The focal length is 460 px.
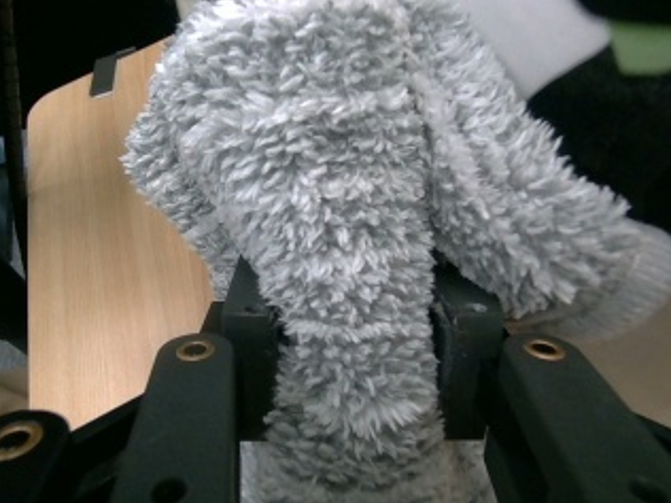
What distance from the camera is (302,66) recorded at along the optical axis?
0.249ft

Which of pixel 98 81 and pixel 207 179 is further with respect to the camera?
pixel 98 81

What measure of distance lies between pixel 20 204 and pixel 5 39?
124mm

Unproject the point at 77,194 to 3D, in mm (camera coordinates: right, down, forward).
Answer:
(-189, -42, 325)

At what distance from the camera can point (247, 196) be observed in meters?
0.079

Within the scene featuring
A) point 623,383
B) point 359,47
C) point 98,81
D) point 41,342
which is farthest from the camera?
point 98,81

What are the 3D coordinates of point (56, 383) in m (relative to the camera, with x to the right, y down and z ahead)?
(-0.163, 0.077, 0.257)

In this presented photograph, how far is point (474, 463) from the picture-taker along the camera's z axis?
8.8 cm

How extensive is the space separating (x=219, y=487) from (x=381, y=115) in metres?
0.059

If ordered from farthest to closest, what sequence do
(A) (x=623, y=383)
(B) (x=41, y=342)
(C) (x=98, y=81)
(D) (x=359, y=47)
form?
(C) (x=98, y=81), (B) (x=41, y=342), (A) (x=623, y=383), (D) (x=359, y=47)

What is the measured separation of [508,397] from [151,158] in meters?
0.076

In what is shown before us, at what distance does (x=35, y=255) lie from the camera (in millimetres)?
305

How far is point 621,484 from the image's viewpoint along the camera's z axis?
0.049m

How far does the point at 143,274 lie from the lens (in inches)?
11.05

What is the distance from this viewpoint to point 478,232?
0.268ft

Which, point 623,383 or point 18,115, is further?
point 18,115

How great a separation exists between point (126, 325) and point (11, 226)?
1207mm

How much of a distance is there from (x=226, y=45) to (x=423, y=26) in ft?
0.116

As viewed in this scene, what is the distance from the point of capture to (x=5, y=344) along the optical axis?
1022mm

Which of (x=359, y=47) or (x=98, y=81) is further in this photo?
(x=98, y=81)

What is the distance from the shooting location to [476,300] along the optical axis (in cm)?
8.2

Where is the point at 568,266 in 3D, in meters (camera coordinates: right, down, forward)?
(0.039, 0.002, 0.080)

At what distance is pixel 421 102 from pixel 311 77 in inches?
0.75
